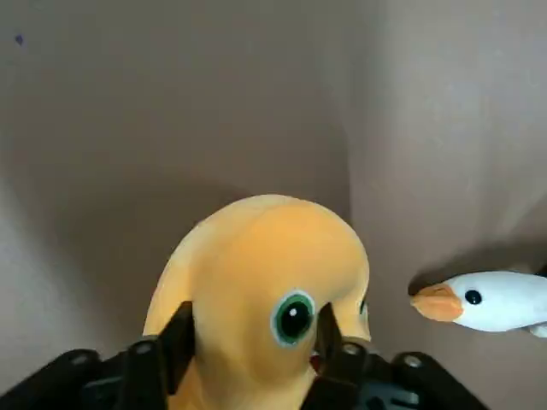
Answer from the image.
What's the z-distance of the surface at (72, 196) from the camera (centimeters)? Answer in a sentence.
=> The camera sees the surface at (72, 196) at a depth of 18.3cm.
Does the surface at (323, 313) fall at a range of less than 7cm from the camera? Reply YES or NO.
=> NO
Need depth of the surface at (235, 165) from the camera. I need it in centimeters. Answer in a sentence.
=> The distance between the lens and the surface at (235, 165) is 20.2cm.
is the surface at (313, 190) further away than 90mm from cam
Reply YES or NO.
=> YES
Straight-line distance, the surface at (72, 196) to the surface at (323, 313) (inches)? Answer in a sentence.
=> Going straight from the surface at (72, 196) to the surface at (323, 313) covers 5.9in.
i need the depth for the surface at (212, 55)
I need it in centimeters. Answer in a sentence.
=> From the viewpoint of this photo, the surface at (212, 55) is 17.7cm away.
